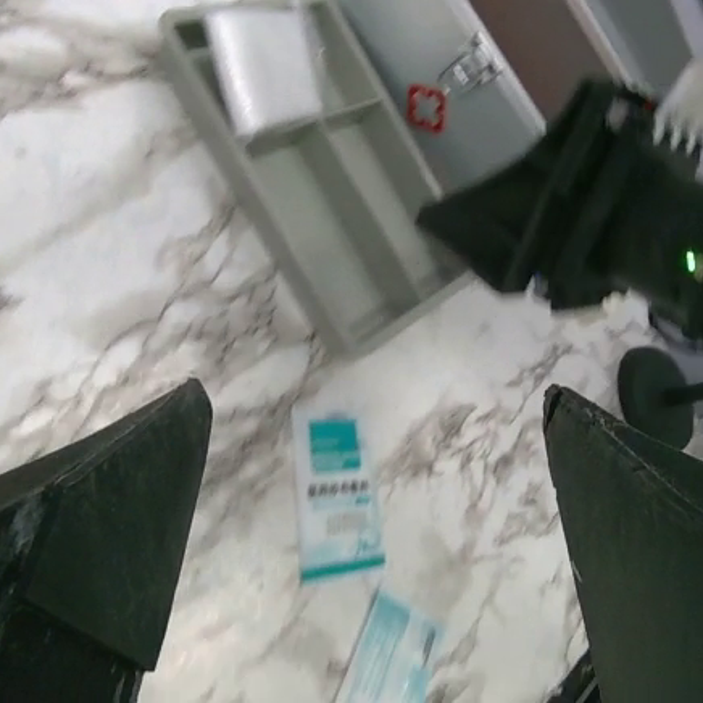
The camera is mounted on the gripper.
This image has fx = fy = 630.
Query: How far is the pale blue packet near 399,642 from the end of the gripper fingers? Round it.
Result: About 29 cm.
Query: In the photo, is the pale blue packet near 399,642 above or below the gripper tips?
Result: Below.
